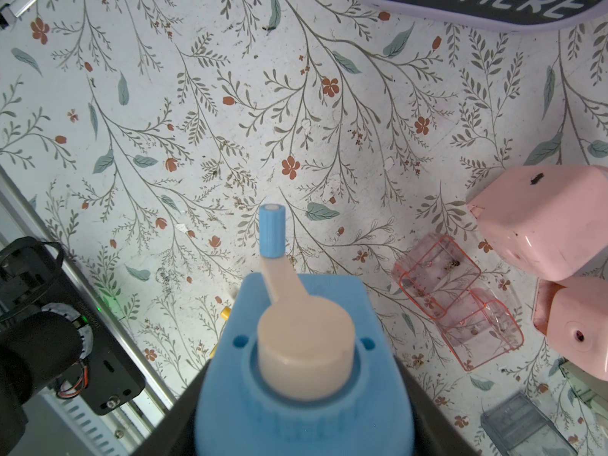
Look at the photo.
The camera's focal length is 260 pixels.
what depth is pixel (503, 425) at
0.269 meters

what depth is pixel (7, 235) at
0.274 meters

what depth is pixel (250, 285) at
0.102 meters

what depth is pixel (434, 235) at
0.249 meters

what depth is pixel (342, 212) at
0.250 meters

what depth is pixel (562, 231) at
0.165 meters

